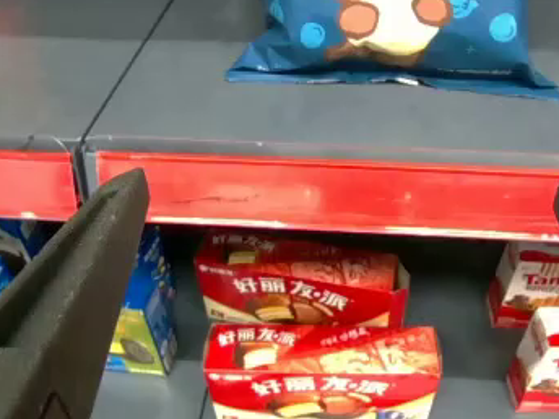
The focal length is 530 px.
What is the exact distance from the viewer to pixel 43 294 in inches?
3.53

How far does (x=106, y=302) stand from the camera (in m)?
0.10

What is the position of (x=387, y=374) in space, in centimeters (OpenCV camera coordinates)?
(10.6, 16.1, 51.8)

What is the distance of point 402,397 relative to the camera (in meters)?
0.54

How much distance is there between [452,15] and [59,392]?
290mm

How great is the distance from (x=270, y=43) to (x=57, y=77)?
146 mm

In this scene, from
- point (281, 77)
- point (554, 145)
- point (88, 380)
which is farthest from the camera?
point (281, 77)

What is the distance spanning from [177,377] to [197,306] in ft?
0.31

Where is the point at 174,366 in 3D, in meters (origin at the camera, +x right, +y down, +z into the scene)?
(-0.123, 0.186, 0.648)

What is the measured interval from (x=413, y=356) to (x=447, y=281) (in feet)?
0.65

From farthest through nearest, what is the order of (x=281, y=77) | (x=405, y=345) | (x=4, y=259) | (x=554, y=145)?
(x=4, y=259), (x=405, y=345), (x=281, y=77), (x=554, y=145)

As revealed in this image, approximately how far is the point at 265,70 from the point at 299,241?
309 millimetres

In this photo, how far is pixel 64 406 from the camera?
0.09 meters

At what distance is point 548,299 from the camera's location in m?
0.61

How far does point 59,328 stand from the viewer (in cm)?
8.3

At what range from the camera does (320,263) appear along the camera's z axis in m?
0.61

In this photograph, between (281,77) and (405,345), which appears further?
(405,345)

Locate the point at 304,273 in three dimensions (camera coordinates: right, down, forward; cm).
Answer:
(2.9, 7.2, 60.1)

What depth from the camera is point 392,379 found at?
52.3cm

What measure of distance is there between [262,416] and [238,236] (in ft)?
0.67

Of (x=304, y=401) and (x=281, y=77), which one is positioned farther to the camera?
(x=304, y=401)

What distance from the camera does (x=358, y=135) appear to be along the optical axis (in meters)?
0.30

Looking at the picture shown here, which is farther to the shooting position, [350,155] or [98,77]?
[98,77]
